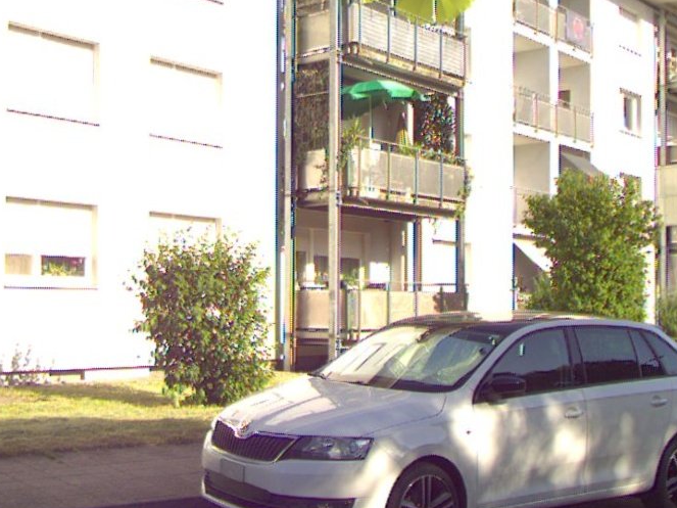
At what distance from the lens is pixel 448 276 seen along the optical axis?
27516mm

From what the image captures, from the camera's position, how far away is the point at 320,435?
6209 mm

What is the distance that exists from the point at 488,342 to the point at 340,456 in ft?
4.90

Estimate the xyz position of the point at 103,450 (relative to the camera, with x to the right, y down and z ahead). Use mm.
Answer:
(-2031, 1636, 8486)

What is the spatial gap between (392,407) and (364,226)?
18.3 metres

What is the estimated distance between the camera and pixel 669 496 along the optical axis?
318 inches

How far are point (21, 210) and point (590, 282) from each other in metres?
11.4

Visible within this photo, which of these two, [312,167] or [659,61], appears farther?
[659,61]

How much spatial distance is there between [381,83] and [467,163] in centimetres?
757

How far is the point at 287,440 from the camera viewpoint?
613 cm

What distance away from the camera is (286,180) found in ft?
69.2

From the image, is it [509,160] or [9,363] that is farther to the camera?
[509,160]

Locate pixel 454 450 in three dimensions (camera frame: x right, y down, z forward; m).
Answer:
(0.69, 1.17, 6.46)

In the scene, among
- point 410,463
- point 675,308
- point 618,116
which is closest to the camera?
point 410,463

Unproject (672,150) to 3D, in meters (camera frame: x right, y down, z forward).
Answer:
(11.50, -3.49, 38.30)

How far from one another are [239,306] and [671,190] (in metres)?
27.9

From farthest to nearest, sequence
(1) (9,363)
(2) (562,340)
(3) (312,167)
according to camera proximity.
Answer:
(3) (312,167) → (1) (9,363) → (2) (562,340)

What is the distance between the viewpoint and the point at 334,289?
67.1 feet

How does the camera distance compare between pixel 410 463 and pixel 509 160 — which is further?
pixel 509 160

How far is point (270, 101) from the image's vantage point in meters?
21.2

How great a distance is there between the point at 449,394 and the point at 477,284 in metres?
21.9

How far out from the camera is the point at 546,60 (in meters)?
32.0

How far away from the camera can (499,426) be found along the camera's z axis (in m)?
6.73
